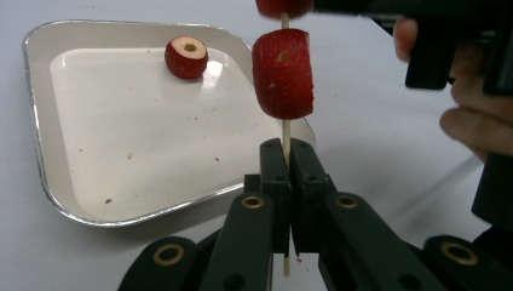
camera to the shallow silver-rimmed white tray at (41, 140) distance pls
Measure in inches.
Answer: Approximately 4.7 in.
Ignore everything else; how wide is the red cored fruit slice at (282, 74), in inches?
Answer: My estimate is 0.7 in.
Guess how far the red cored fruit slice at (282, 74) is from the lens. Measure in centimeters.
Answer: The red cored fruit slice at (282, 74) sits about 7.6 cm away.
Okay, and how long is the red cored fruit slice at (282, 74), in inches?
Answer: around 1.1 in
